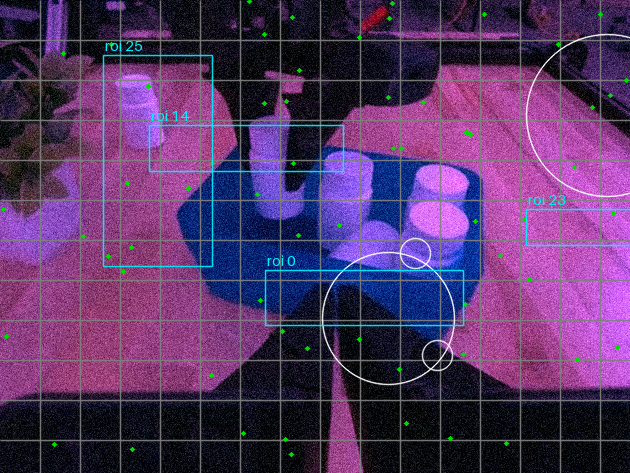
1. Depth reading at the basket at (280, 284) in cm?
The depth is 25.8 cm.
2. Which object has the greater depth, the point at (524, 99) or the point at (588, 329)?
The point at (524, 99) is more distant.
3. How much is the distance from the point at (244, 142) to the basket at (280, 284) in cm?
11.9 cm
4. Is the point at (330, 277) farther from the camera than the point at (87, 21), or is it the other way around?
The point at (87, 21) is more distant.
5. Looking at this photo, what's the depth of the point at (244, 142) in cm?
Its depth is about 31.8 cm.
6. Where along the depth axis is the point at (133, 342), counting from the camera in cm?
Depth: 27.3 cm.
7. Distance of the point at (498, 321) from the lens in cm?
29.3 cm or so.
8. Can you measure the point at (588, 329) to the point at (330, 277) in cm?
About 18.9 cm apart.
